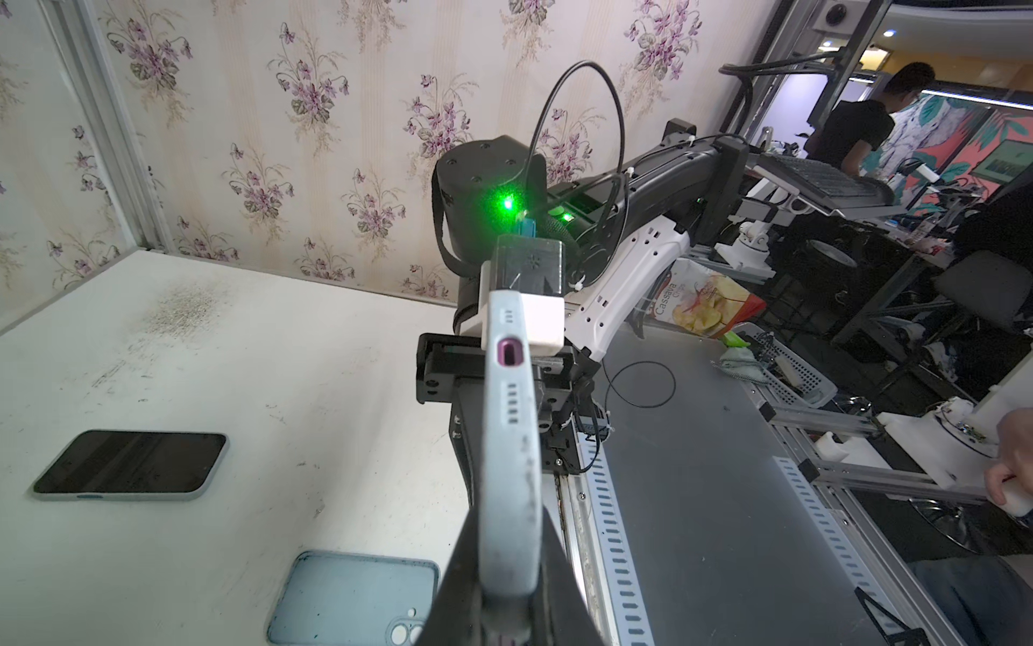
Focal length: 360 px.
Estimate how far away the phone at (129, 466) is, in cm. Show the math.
Actual size ≈ 7.7 cm
Edges: (129, 499), (130, 431)
Size in the image = sqrt((130 - 129)^2 + (499 - 431)^2) = 68 px
Depth = focal length * actual size / size in the image = 360 * 7.7 / 68 = 40.8 cm
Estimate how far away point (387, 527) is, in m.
0.416
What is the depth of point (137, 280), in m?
0.608
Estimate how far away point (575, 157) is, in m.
0.686
